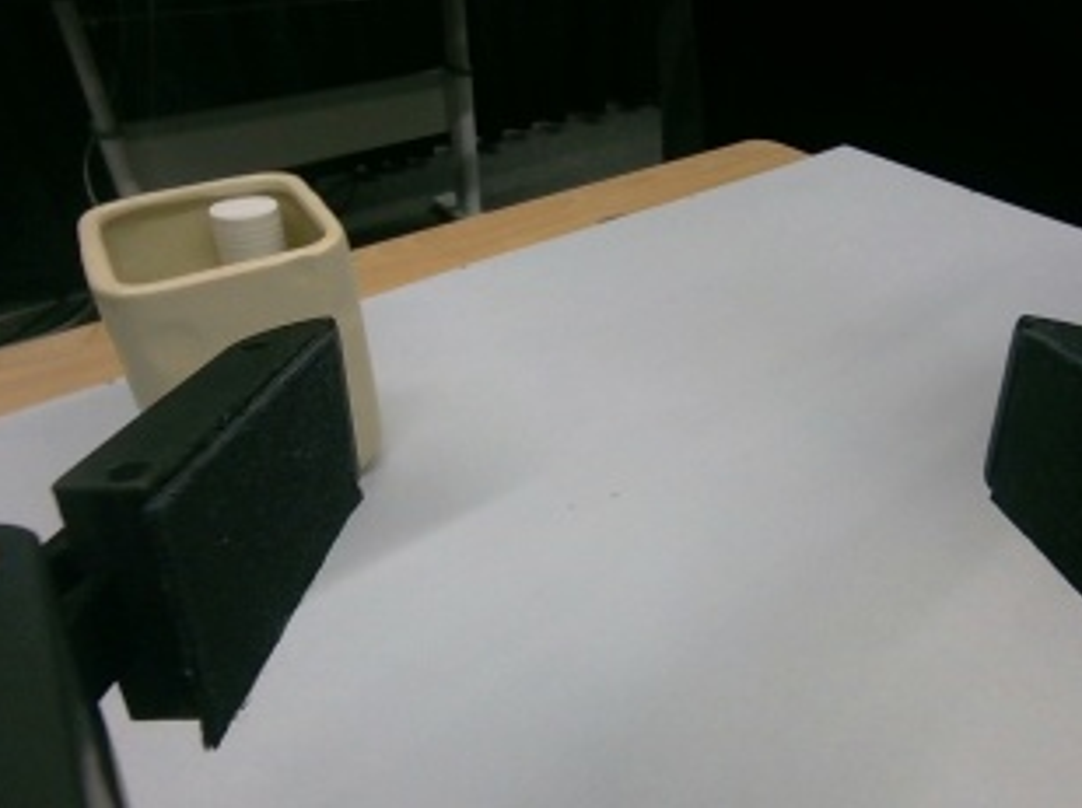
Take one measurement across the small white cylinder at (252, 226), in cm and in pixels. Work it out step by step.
Real size ≈ 2.6 cm
Edges: (213, 235), (282, 220)
Size in the image = √((282 − 213)² + (235 − 220)²) = 71 px
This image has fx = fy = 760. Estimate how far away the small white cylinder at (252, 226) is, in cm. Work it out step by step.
Distance from the camera = focal length × real size ÷ size in the image = 760 × 2.6 ÷ 71 = 27.8 cm
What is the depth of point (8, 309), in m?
1.665
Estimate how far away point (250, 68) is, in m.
1.907
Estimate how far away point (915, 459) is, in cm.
35.2
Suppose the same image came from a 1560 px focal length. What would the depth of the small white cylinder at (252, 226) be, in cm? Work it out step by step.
Distance from the camera = focal length × real size ÷ size in the image = 1560 × 2.6 ÷ 71 = 57.1 cm
